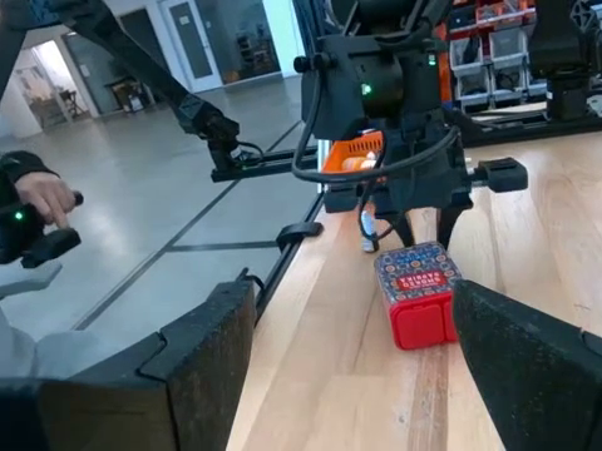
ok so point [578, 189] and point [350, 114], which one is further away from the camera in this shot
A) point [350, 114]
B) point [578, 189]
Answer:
B
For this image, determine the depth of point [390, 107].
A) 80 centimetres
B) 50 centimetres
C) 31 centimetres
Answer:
C
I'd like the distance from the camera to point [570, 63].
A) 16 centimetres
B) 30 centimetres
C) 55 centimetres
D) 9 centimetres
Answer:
C
